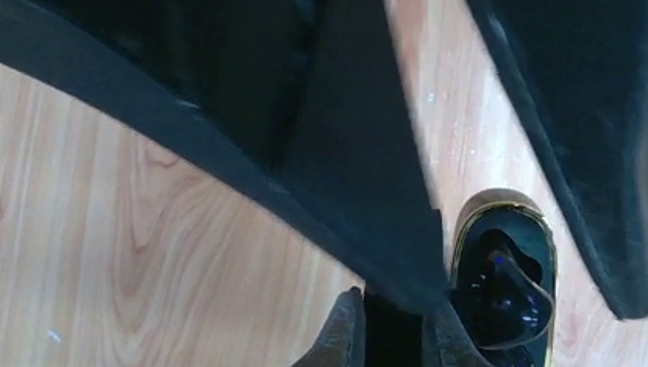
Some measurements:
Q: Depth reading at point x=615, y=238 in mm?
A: I'd say 79 mm.
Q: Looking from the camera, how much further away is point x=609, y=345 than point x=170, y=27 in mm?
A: Estimated 219 mm.
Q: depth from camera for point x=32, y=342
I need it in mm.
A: Depth: 327 mm.
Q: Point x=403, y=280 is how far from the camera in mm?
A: It's about 107 mm away.
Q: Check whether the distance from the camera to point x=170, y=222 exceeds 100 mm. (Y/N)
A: Y.
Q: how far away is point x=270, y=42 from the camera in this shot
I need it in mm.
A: Approximately 87 mm.
